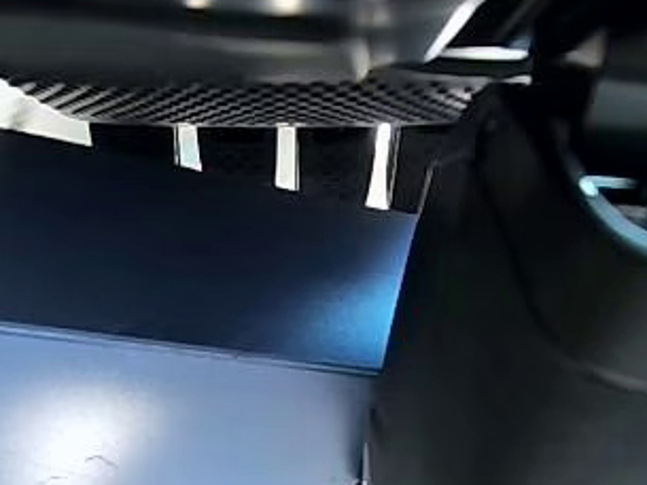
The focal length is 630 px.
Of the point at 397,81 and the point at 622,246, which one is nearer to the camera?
the point at 622,246

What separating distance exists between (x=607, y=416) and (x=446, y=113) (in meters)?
0.042

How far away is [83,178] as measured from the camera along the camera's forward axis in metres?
0.090

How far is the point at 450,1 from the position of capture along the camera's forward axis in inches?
2.29

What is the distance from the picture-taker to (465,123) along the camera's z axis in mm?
62

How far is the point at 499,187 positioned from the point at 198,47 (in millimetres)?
30

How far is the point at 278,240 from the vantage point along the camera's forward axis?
8.8cm

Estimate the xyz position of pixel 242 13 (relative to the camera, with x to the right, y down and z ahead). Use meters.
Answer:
(-0.007, -0.020, 0.057)

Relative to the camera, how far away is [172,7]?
5.5 centimetres

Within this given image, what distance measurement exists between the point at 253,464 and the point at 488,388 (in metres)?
0.055

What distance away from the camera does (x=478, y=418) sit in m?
0.056

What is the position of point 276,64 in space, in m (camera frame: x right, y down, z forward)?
(-0.005, -0.017, 0.063)

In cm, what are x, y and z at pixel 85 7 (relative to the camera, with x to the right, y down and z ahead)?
(-2.0, -2.0, 5.4)

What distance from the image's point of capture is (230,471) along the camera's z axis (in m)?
0.099

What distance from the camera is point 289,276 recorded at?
0.085 metres

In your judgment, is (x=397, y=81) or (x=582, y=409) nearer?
(x=582, y=409)

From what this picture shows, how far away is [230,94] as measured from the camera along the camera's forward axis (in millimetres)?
77

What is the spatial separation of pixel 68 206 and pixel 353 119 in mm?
41

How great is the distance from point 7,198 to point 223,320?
3.6 cm
